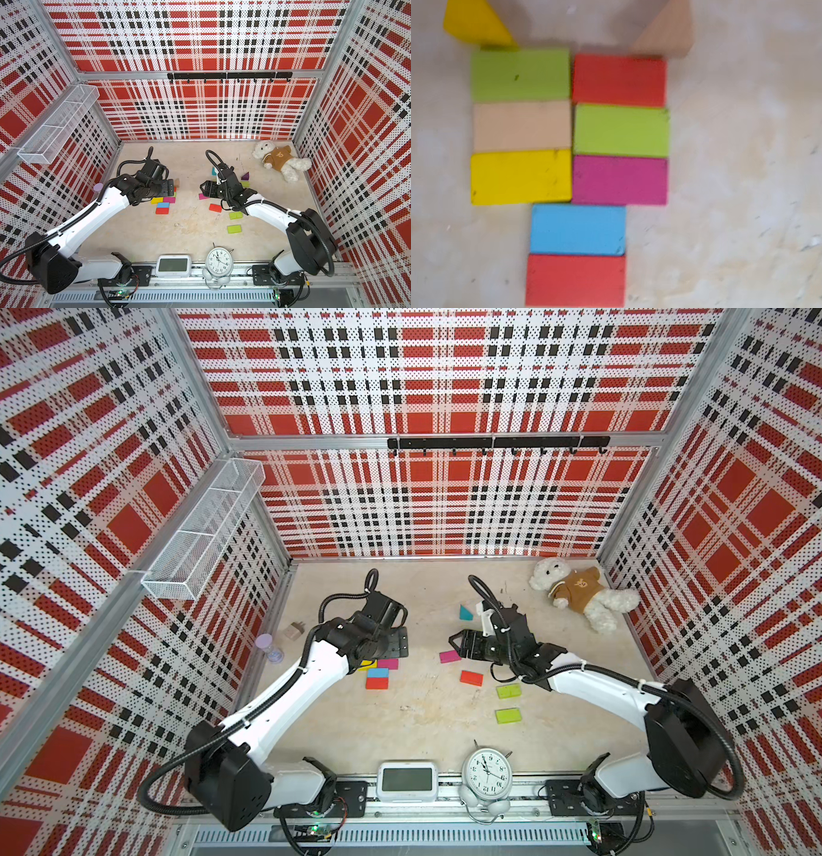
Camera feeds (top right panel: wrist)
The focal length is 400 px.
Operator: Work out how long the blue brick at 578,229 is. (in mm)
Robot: Somewhere around 58 mm.
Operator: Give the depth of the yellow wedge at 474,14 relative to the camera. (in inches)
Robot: Approximately 9 in.
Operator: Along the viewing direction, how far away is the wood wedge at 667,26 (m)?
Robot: The depth is 0.25 m.
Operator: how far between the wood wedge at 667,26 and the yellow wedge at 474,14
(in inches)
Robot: About 5 in apart.
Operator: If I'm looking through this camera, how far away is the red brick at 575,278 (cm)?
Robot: That's 25 cm.
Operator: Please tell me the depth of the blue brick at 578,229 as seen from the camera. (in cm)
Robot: It's roughly 25 cm from the lens.
